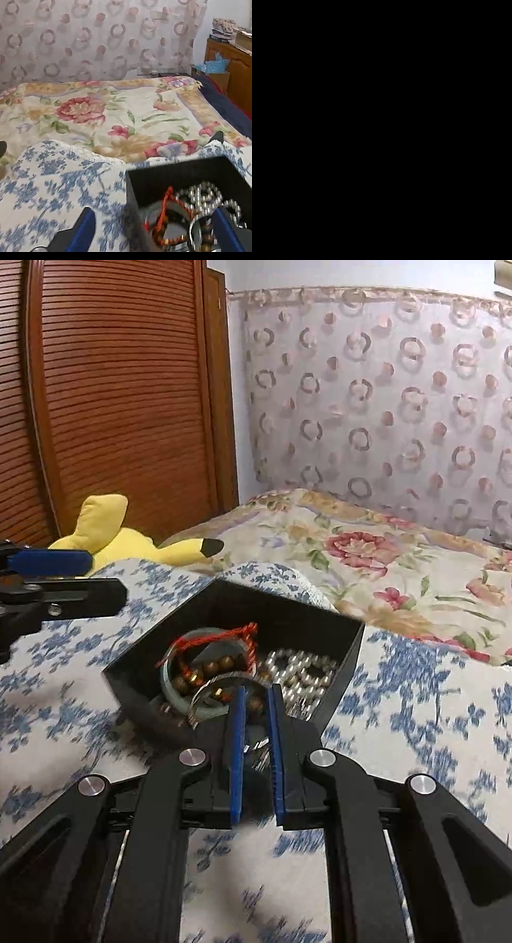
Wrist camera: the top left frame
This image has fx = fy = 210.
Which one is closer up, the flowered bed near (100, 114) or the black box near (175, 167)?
the black box
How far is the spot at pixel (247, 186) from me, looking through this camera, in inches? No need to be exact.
8 in
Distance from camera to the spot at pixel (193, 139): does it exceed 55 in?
no
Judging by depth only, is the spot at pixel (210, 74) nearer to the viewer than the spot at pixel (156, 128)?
no
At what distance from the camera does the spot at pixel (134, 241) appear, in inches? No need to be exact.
8 in
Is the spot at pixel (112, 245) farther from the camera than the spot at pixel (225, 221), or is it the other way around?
the spot at pixel (112, 245)
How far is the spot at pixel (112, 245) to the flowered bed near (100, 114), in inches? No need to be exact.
33 in
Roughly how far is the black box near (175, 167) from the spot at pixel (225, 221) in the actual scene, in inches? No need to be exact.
6 in
